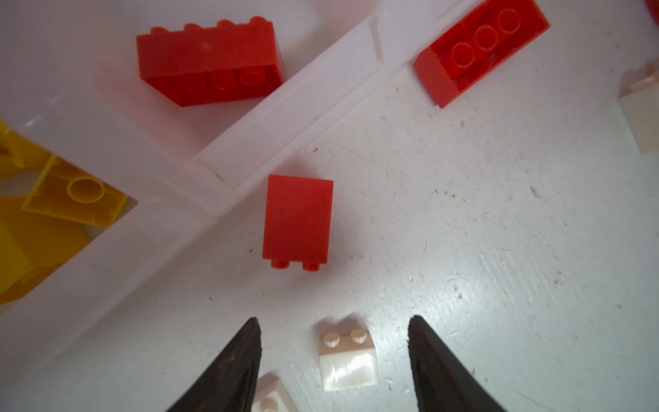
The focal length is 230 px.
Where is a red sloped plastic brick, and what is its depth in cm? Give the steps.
Location: (502, 26)
Opposite edges: (461, 20), (496, 66)
Apparent size = √((496 − 461)² + (66 − 20)²) = 58 px
Actual size ≈ 3.0 cm
Distance from the camera = focal length × actual size / apparent size = 230 × 3.0 / 58 = 11.9 cm
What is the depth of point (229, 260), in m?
0.14
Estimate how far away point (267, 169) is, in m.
0.11
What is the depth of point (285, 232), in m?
0.11
